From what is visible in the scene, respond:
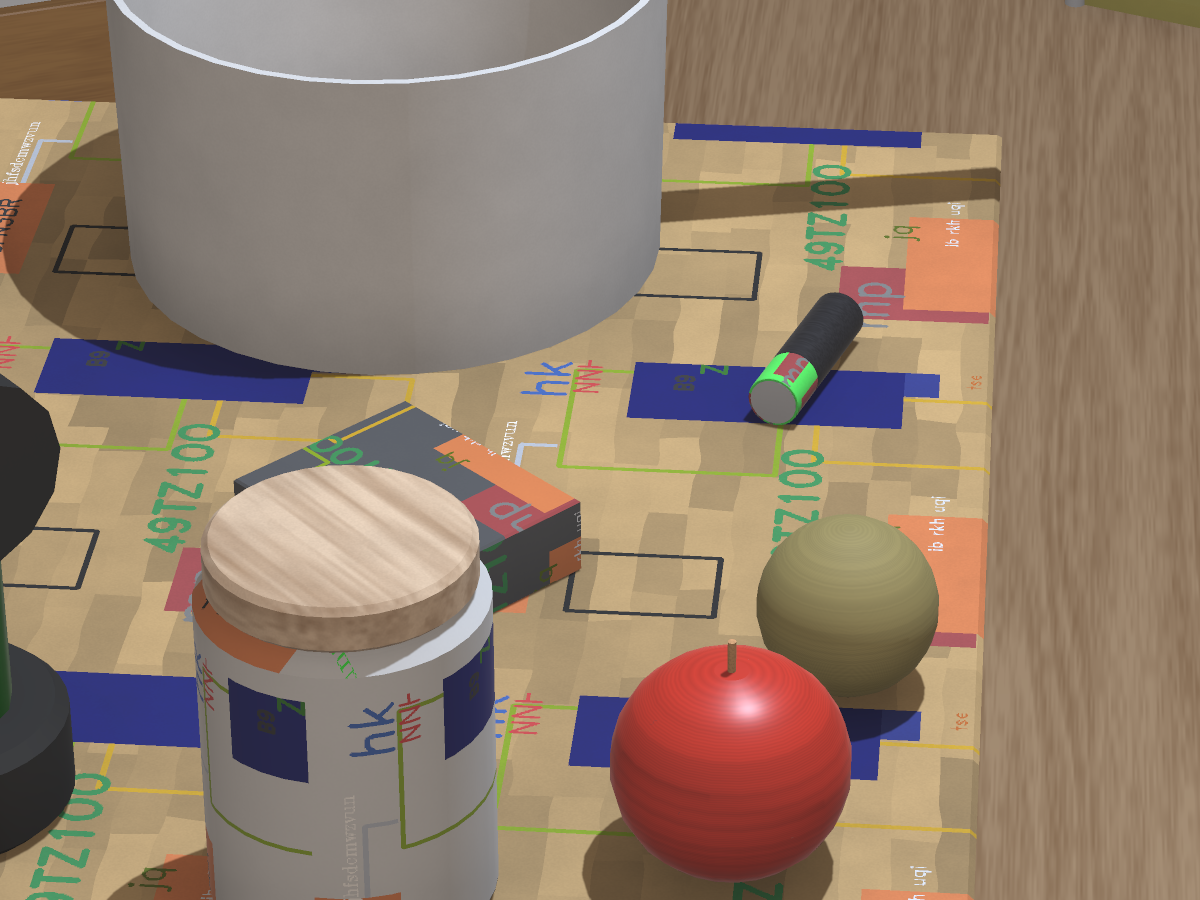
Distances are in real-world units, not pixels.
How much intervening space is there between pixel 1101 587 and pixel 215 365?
1.113 meters

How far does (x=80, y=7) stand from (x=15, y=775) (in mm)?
1717

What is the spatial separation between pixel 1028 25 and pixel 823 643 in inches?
74.81

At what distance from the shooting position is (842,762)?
1337 mm

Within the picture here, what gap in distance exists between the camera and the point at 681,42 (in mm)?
3237

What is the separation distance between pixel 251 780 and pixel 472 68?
0.523 meters

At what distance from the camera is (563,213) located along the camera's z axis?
5.246 ft

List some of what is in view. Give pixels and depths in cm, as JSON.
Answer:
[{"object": "battery", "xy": [806, 358], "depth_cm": 158.2}, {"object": "ball", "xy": [849, 603], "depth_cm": 140.2}]

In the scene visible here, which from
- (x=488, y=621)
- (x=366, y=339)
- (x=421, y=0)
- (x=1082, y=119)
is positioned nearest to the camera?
(x=488, y=621)

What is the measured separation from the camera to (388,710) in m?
1.272

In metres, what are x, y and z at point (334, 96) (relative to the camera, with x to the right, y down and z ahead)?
(-0.089, -0.119, 1.549)

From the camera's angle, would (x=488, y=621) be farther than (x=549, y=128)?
No

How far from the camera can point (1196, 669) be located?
2566 millimetres

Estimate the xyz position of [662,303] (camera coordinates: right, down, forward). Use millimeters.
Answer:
(22, -52, 1650)

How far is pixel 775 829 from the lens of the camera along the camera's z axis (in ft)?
4.340

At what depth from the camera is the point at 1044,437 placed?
2.779 meters

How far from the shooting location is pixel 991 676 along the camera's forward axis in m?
2.562

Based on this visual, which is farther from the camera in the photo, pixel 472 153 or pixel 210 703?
pixel 472 153
